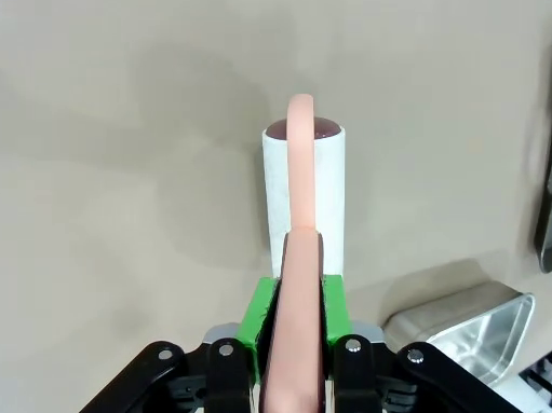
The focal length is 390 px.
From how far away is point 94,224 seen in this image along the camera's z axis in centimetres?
22.6

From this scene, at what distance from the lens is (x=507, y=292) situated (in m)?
0.35

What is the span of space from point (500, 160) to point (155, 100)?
0.31 meters

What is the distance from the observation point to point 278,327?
122 millimetres

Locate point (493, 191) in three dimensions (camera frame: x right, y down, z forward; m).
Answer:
(0.214, -0.014, 0.346)

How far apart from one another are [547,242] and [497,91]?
232 millimetres

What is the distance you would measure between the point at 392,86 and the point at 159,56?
6.50 inches

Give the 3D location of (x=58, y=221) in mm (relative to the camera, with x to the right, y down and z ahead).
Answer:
(-134, 10, 217)

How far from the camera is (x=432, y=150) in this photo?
0.989 feet

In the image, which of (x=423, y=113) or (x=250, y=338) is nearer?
(x=250, y=338)

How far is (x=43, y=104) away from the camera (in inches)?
7.63

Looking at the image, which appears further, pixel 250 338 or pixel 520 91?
pixel 520 91

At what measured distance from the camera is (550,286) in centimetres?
46.7

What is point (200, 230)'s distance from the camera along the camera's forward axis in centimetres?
25.3

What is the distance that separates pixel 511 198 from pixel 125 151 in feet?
1.20

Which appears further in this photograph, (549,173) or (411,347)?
(549,173)

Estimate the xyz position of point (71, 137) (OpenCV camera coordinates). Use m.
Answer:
(-0.120, -0.039, 0.206)

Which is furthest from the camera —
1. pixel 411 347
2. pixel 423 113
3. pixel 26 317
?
pixel 423 113

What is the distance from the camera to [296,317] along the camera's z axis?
124 mm

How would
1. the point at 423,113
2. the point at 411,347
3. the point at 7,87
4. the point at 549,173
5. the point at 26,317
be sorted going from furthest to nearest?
the point at 549,173 > the point at 423,113 > the point at 26,317 > the point at 7,87 > the point at 411,347

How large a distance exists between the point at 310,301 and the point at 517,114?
0.33 m

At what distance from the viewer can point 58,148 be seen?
8.07 inches

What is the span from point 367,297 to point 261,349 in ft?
0.74
